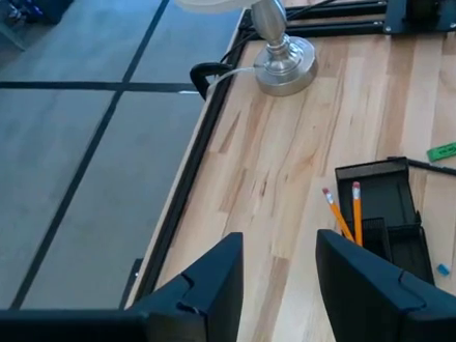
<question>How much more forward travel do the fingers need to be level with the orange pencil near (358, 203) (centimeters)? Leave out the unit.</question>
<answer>27.6</answer>
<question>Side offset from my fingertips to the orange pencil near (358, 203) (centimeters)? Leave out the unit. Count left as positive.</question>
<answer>-11.7</answer>
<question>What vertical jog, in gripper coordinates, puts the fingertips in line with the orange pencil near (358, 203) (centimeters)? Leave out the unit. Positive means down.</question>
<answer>9.7</answer>
